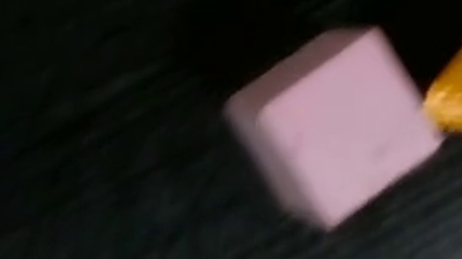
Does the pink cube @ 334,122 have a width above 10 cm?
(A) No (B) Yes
(A)

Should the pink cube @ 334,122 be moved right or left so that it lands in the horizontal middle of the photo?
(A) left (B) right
(A)

